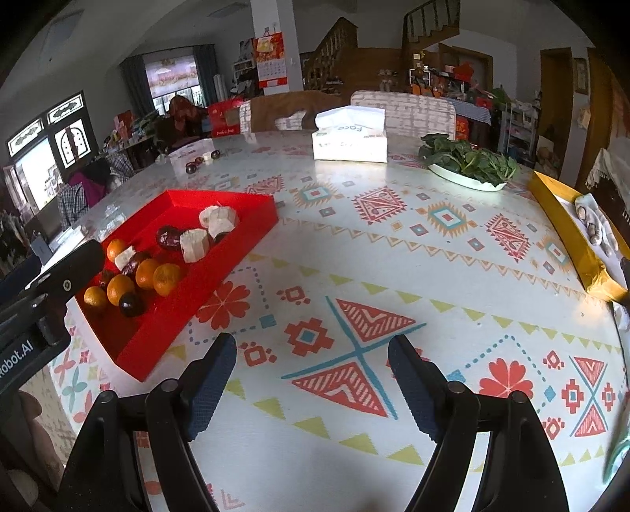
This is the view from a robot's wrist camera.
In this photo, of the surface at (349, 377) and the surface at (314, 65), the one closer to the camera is the surface at (349, 377).
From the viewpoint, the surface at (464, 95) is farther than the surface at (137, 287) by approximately 1504 millimeters.
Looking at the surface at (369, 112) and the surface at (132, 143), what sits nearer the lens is the surface at (369, 112).
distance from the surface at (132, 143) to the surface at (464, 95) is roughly 4555 millimeters
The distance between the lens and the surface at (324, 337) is 172 millimeters.
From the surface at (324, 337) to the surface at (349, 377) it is 37 millimeters.
